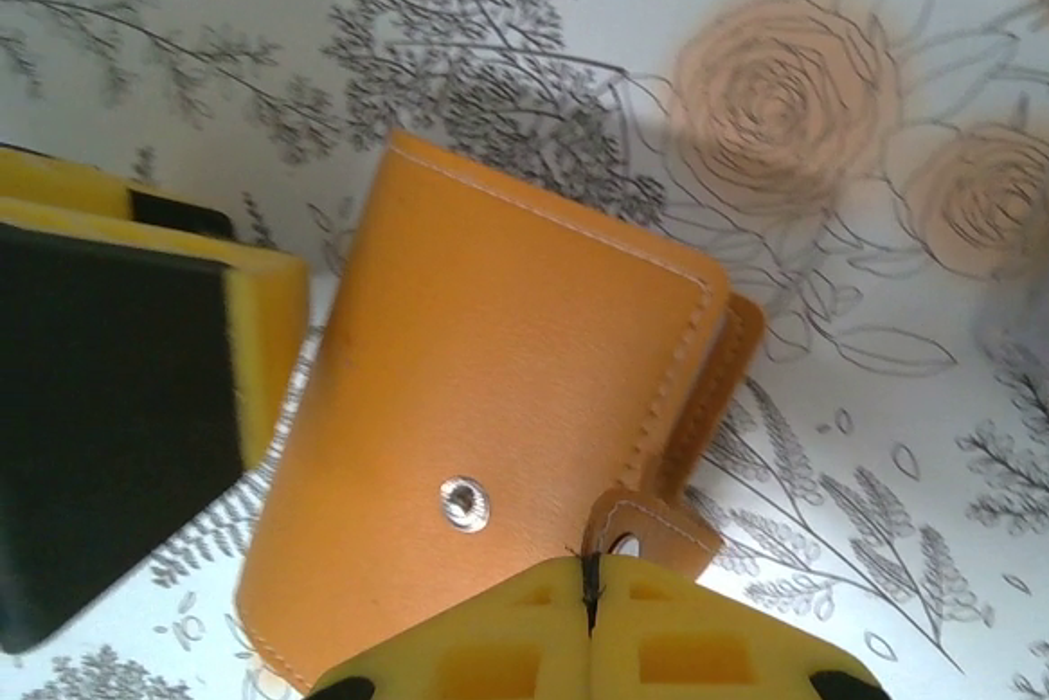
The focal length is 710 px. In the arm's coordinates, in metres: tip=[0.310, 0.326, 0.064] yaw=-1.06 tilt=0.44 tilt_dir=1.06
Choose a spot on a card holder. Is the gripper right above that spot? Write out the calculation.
Card holder: at (504, 416)
Where the gripper would land: (612, 549)
Gap right in the image ≈ -0.019 m
Gap up in the image ≈ 0.020 m
Image right, in the arm's axes = (cos(yaw), sin(yaw)) = (cos(-1.06), sin(-1.06)) = (0.489, -0.872)
Image up, in the arm's axes = (-sin(yaw), cos(yaw)) = (0.872, 0.489)
Move = gap right × image right + gap up × image up = -0.019 × (0.489, -0.872) + 0.020 × (0.872, 0.489) = (0.008, 0.026) m
Goal = tip + move = (0.310, 0.326) + (0.008, 0.026) = (0.318, 0.352) m
Length of the move = √(0.008² + 0.026²) = 0.027 m
Lined up (within 0.02 m)? 0.027 ≥ 0.02, so no
